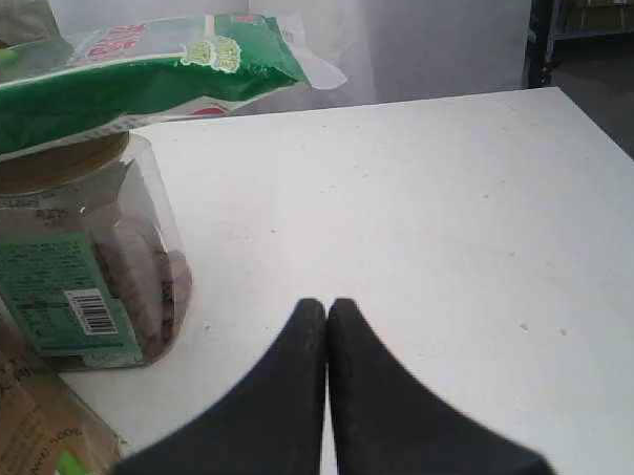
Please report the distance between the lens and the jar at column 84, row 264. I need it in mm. Around 296 mm.
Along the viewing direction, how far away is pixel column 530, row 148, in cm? Around 54.3 cm.
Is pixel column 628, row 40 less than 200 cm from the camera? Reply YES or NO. NO.
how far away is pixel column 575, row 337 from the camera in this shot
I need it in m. Around 0.339 m.
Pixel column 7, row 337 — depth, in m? Around 0.315 m.
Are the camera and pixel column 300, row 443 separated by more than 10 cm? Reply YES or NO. NO.
